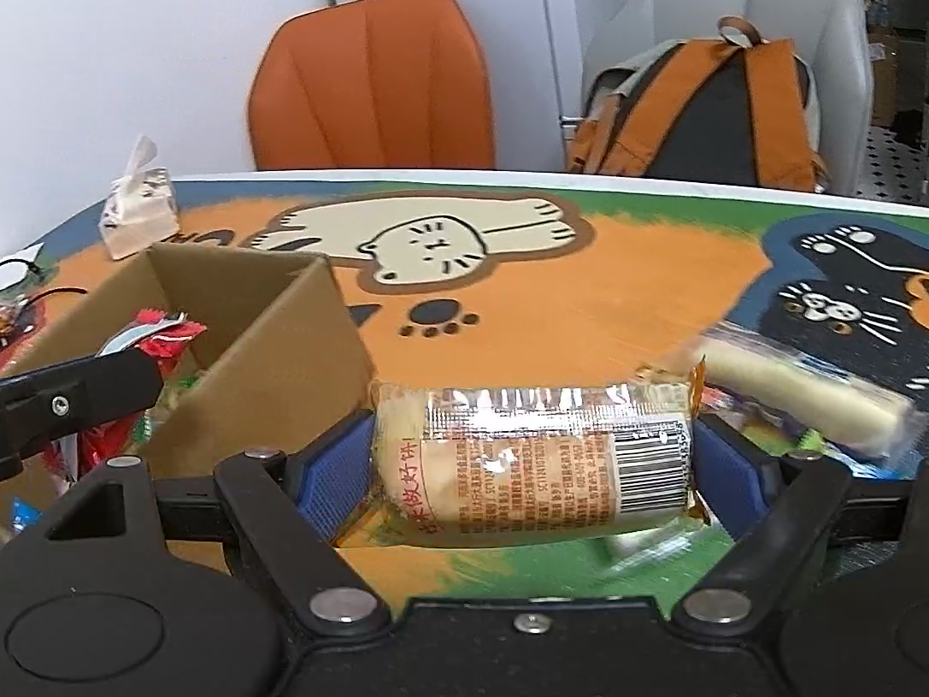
In the real world, the longest dimension of the biscuit roll @ <541, 458> is about 6 centimetres.
Comparing how far the cat-printed tabletop @ <597, 285> and the biscuit roll @ <541, 458> are from the camera, the nearer is the biscuit roll.
